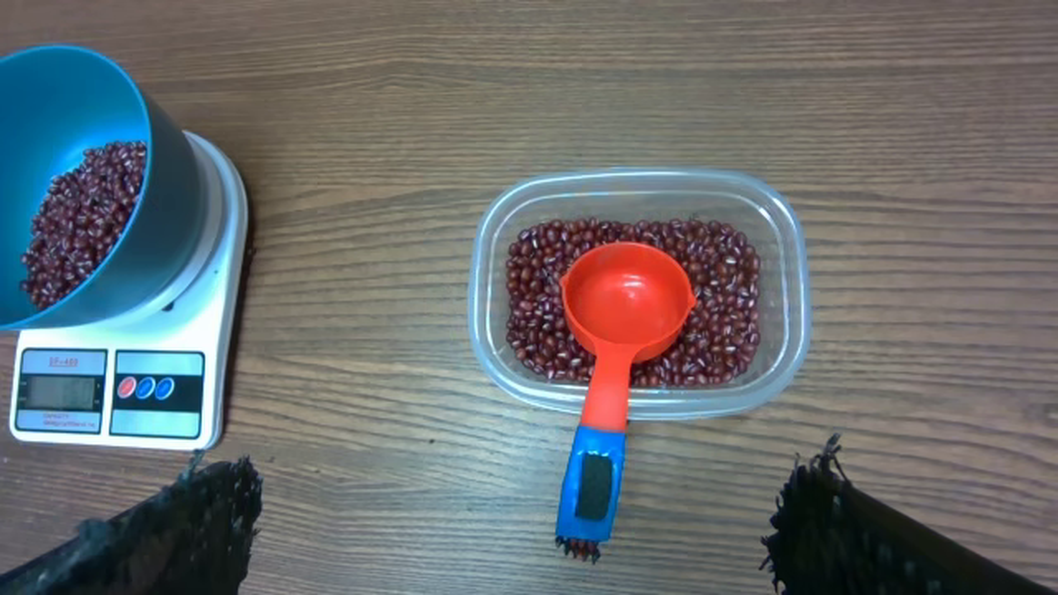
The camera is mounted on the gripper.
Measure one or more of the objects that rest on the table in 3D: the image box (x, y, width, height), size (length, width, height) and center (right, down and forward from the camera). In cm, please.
1. clear plastic container: [468, 169, 342, 251], [15.8, 12.1, 7.6], [5.5, 0.4, 29.4] cm

